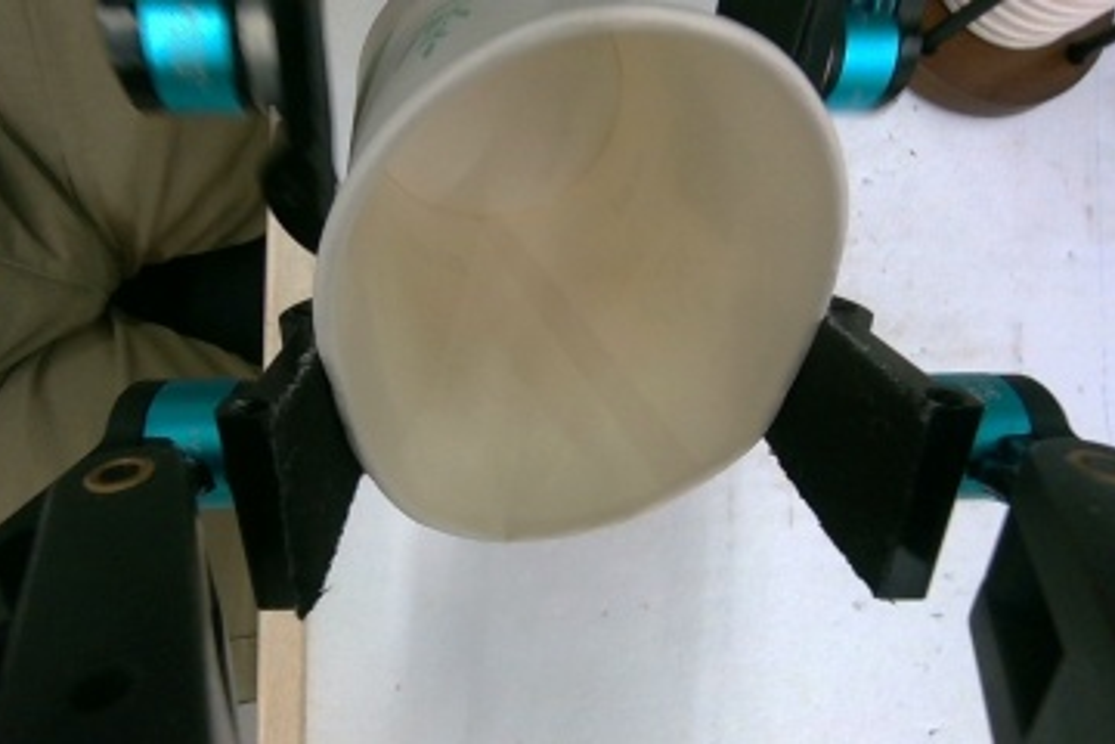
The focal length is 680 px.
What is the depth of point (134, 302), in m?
0.361
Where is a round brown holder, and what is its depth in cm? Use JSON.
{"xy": [980, 79], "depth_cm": 24.6}
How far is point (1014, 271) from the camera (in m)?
0.258
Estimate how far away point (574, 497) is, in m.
0.105
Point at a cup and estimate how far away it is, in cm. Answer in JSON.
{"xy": [580, 255], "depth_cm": 13.3}
